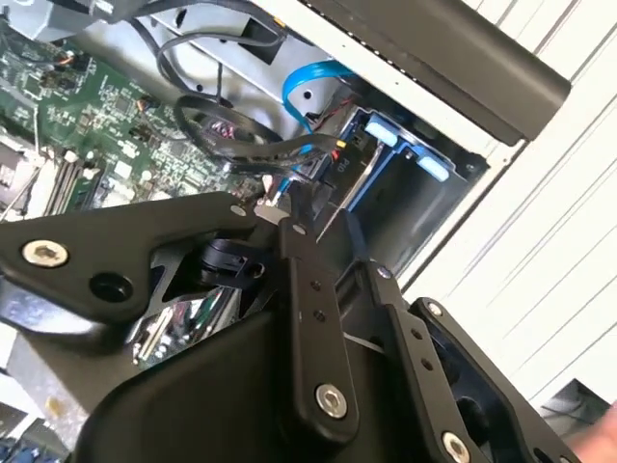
Query: What distance is there between the point at x=596, y=143 and the point at x=277, y=58, in cm? Roughly is fine.
Result: 28
Query: Is the point at x=554, y=106 nearer the camera than the point at x=277, y=58 is? Yes or no?
Result: yes
Query: Which of the point at x=529, y=165 and the point at x=520, y=96 is at the front, depth-wise?
Result: point at x=520, y=96
